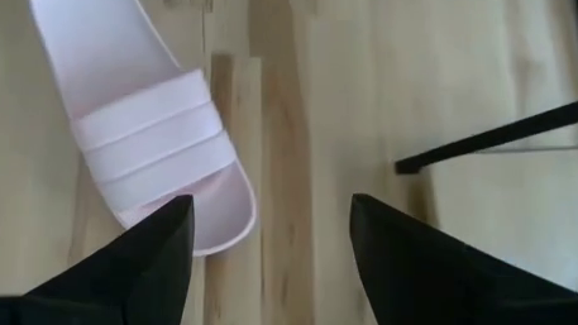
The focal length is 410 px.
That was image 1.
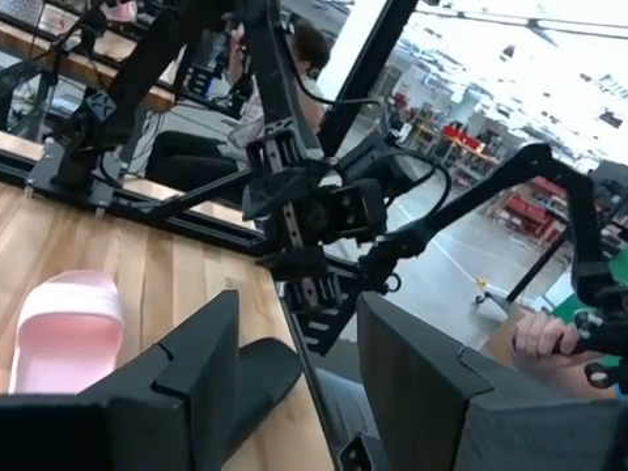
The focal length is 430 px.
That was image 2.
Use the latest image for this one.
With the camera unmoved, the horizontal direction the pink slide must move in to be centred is right.
